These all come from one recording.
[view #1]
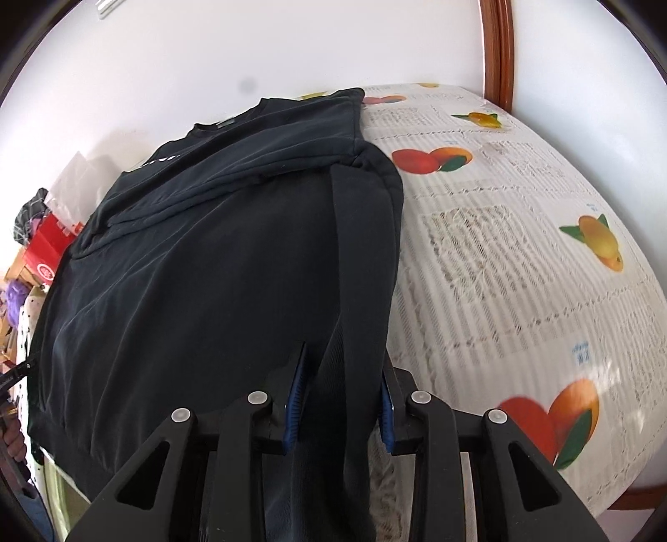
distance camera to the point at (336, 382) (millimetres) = 102
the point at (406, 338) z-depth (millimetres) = 117
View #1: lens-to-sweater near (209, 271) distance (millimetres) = 157
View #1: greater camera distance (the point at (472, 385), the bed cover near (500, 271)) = bed cover near (500, 271)
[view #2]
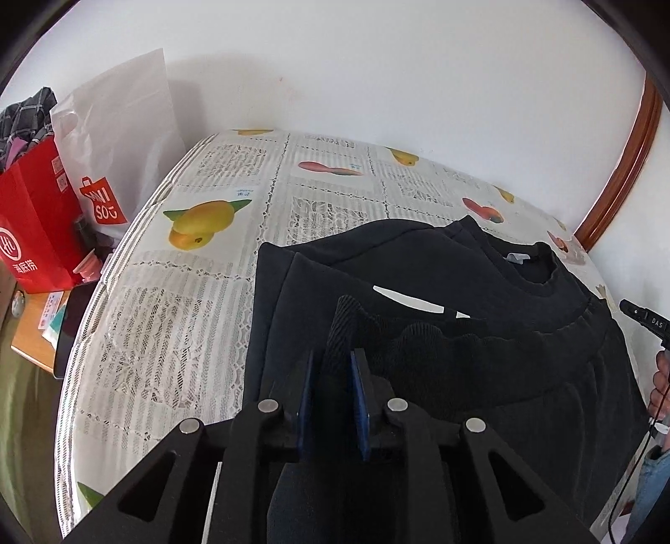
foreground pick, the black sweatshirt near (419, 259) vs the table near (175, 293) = table
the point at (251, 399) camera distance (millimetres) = 119
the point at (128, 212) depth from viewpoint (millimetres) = 282
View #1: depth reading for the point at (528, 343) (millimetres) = 101
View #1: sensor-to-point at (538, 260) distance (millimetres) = 128
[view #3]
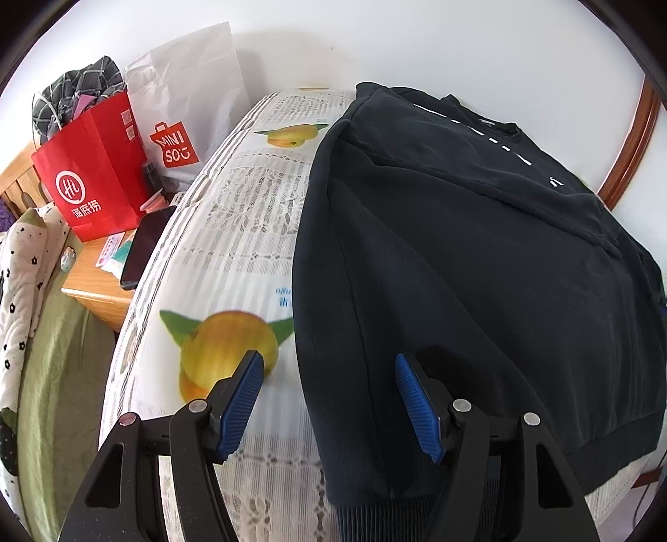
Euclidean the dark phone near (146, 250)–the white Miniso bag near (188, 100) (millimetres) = 245
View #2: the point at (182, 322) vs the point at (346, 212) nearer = point at (182, 322)
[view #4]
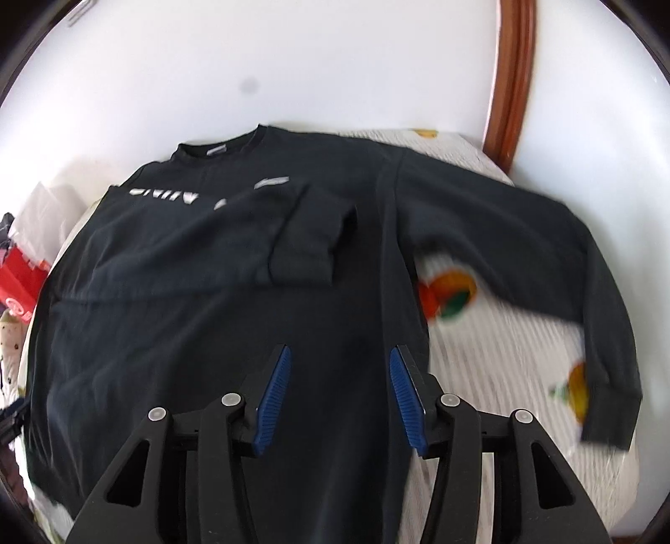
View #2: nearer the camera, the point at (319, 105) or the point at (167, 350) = point at (167, 350)
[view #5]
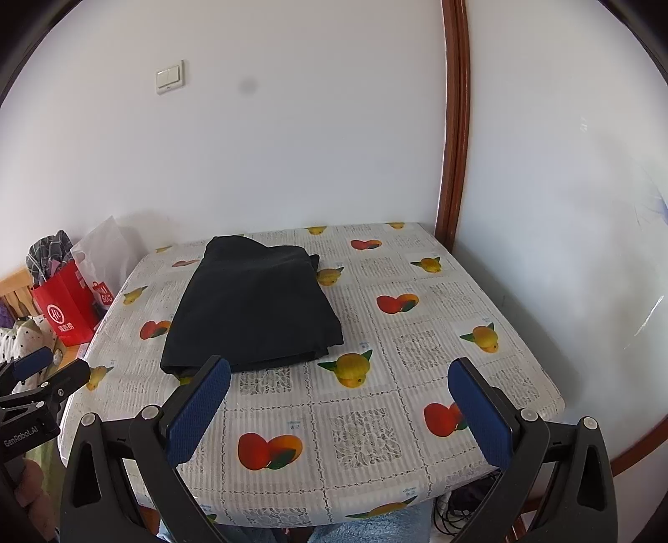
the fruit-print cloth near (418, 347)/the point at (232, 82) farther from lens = point at (232, 82)
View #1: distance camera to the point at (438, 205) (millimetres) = 169
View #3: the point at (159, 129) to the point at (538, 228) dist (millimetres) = 533
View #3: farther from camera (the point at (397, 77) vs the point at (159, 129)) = point at (397, 77)
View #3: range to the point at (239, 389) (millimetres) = 84
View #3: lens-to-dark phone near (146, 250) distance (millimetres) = 274
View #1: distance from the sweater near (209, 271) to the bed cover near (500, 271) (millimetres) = 183
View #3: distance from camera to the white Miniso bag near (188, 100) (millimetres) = 272
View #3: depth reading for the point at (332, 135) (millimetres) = 187
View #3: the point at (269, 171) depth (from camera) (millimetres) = 205
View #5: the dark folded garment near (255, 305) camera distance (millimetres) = 405
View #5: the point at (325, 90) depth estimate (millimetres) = 519
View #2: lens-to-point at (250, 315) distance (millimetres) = 158
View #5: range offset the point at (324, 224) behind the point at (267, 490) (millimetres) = 523
